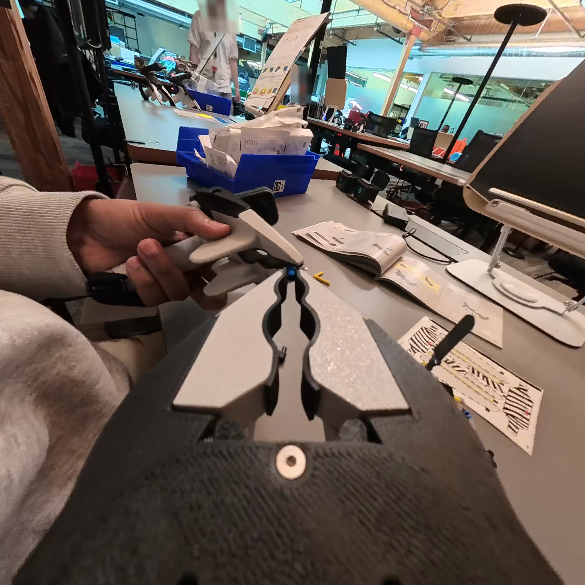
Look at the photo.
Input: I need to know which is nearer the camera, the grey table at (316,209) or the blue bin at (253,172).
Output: blue bin
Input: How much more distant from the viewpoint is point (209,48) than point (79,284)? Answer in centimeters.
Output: 166.7
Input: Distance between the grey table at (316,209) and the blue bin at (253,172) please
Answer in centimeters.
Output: 18.5
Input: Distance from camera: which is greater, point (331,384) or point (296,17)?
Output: point (296,17)
